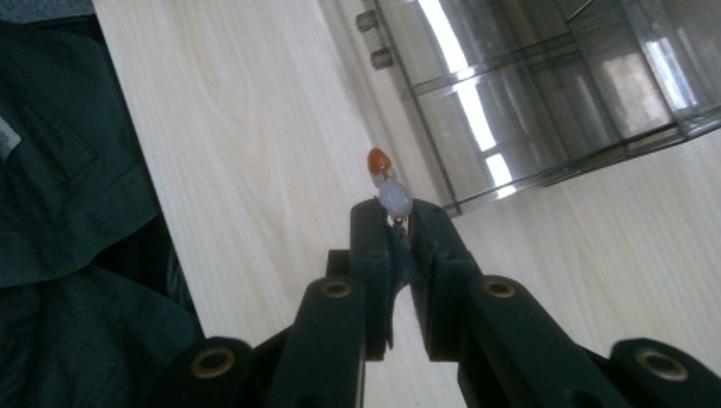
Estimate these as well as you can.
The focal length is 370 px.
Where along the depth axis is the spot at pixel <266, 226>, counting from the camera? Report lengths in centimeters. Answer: 23.5 cm.
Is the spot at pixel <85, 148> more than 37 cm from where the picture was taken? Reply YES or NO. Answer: NO.
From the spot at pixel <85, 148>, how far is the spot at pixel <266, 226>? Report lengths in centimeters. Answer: 17.7 cm.
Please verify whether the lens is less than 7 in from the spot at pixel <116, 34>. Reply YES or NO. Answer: NO.
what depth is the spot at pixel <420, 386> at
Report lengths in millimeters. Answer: 235 mm.
